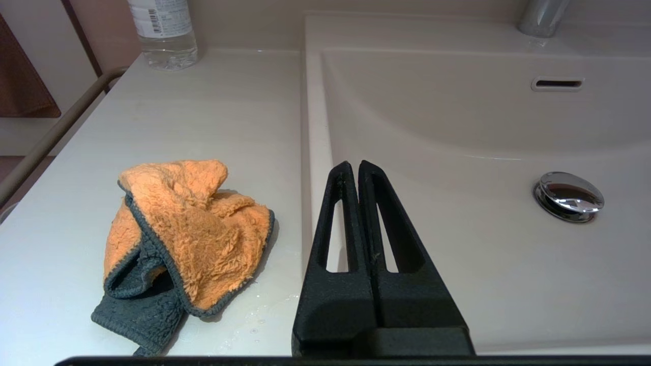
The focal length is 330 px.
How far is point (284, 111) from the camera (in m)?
0.37
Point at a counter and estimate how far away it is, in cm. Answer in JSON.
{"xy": [213, 112], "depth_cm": 36.7}
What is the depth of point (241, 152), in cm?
31.7
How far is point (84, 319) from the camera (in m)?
0.19
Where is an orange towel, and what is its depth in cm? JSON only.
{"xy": [188, 234], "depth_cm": 17.6}
